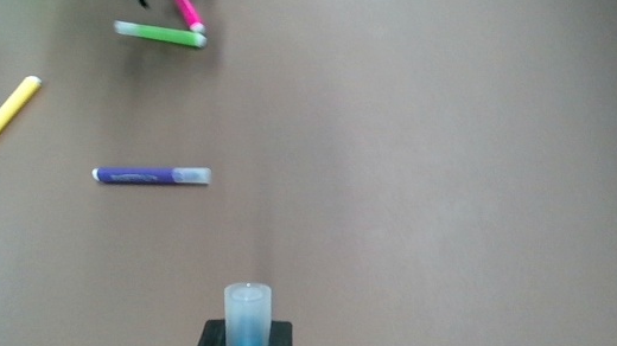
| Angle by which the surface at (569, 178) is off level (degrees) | 0° |
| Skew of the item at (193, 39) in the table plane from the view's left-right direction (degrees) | 22° |
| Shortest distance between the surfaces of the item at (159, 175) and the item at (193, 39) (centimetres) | 16.7 centimeters |
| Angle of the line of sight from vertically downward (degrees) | 30° |
